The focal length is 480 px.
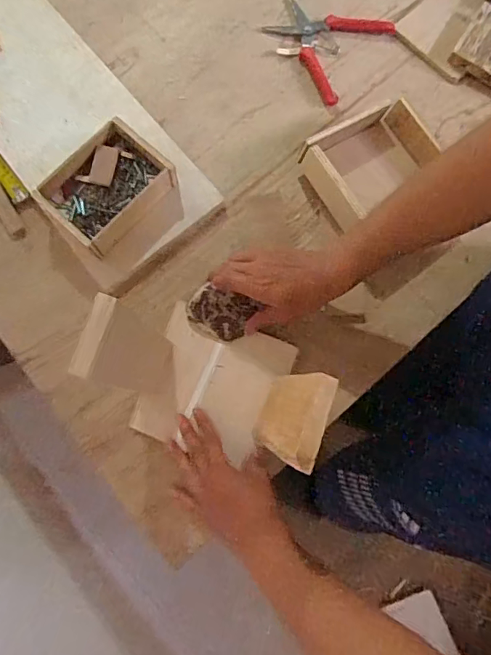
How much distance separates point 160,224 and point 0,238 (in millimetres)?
214

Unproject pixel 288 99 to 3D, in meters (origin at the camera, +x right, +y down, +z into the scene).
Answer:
(0.061, -0.318, 0.652)

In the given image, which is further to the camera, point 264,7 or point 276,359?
point 264,7

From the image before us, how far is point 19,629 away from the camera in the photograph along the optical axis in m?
0.858

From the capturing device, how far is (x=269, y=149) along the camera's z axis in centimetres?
63.8

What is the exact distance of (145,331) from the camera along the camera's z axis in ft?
1.919

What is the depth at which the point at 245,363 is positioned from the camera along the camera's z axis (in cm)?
58.8

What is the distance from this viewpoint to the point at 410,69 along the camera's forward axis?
0.668 metres

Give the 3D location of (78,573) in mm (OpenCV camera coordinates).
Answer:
(-326, 475, 980)

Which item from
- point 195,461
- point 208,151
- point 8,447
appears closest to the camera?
point 195,461

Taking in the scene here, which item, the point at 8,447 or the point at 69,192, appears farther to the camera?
the point at 8,447

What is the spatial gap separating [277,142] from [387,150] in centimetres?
14.7

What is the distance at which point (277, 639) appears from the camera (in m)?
1.089

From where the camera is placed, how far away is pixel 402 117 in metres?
0.607

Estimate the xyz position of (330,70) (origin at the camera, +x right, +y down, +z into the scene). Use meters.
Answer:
(0.120, -0.361, 0.655)

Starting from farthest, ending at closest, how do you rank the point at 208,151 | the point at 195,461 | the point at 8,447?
the point at 8,447 → the point at 208,151 → the point at 195,461

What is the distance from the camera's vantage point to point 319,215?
24.59 inches

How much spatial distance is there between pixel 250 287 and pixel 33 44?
487mm

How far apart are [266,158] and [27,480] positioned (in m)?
0.813

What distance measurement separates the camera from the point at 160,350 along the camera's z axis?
58.7 centimetres

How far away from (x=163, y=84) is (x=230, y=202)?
19.9 cm

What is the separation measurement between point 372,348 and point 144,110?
433 millimetres
